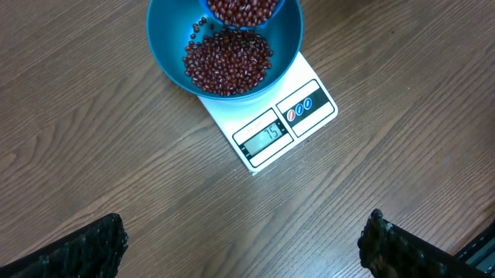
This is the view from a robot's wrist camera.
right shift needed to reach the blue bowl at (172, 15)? no
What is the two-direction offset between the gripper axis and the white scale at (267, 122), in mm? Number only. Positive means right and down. (25, 58)
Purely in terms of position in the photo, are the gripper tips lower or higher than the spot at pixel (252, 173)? lower
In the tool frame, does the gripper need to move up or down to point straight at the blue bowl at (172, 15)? up
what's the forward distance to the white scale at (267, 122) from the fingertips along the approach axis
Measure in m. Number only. 0.250
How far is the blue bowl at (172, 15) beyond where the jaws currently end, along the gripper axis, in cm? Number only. 26.7
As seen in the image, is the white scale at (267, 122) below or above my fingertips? above
